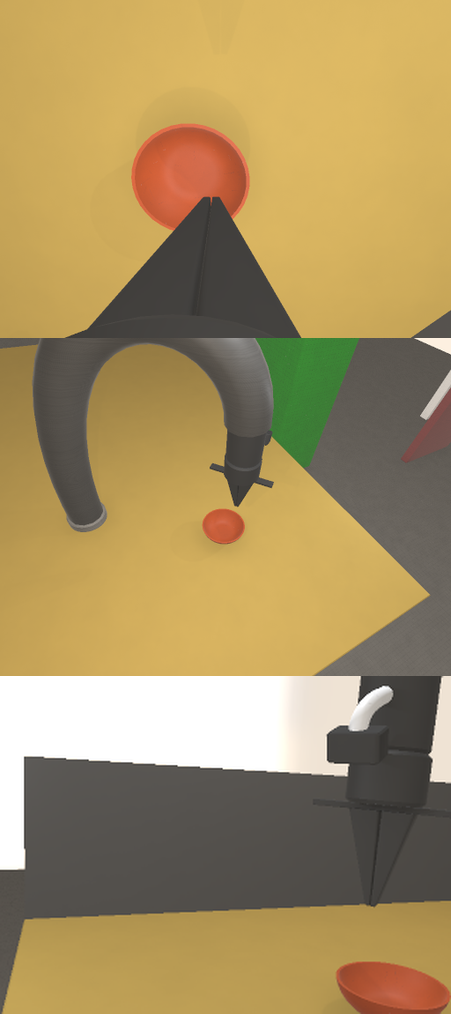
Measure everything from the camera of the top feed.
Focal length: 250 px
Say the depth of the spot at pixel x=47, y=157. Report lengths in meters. 0.241 meters
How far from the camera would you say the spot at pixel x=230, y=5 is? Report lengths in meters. 0.201 meters
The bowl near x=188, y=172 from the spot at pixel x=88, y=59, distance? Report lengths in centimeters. 13.1 centimeters
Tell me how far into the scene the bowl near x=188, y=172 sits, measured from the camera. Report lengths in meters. 0.242 meters
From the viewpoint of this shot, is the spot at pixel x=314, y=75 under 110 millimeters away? no
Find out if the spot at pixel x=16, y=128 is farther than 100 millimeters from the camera yes
